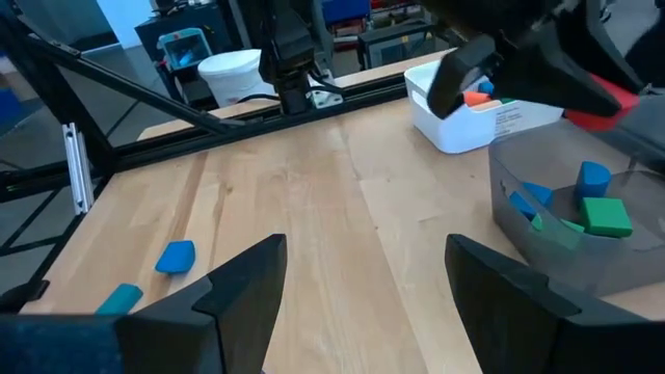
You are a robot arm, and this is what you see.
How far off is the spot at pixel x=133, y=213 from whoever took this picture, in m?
about 0.495 m

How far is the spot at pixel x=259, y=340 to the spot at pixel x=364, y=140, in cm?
about 46.2 cm

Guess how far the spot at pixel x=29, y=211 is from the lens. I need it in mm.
about 2334 mm

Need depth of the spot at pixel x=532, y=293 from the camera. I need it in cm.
about 6.7 cm

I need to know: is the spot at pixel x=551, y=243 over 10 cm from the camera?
yep

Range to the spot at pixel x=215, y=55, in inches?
about 83.6 in

